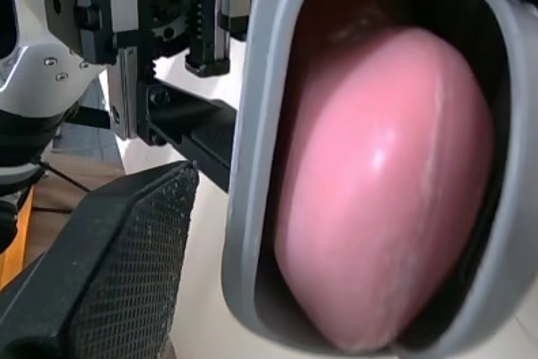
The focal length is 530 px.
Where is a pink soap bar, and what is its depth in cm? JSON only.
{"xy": [391, 152], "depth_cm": 5.7}
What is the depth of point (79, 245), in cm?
6.5
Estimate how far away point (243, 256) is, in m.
0.072
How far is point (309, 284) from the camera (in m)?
0.063
